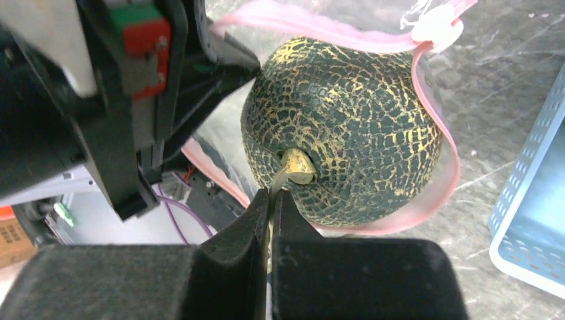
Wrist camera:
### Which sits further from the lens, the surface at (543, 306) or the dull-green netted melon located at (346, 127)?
surface at (543, 306)

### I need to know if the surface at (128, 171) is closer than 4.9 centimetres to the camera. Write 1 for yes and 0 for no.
0

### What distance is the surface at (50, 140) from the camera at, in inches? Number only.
3.2

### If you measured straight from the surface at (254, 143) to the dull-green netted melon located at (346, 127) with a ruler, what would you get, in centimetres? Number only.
5.3

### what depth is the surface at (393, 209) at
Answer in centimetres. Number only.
15.2

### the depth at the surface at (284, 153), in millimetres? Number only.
148

